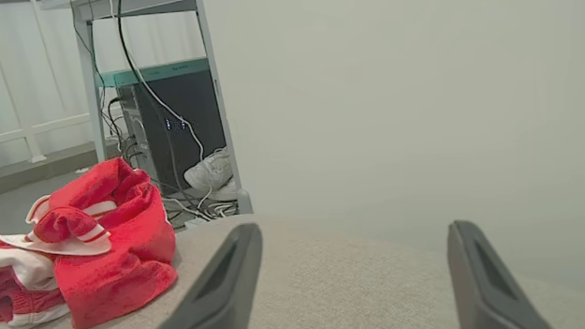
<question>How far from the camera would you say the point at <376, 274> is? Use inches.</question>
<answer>17.2in</answer>
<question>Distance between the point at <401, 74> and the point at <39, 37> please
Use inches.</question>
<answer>83.7in</answer>
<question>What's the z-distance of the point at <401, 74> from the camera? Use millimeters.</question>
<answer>731mm</answer>
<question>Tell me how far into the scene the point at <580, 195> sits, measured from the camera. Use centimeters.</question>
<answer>57.2cm</answer>
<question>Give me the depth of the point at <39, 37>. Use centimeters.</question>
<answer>231.9cm</answer>
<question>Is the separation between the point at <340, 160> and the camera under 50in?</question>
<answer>yes</answer>
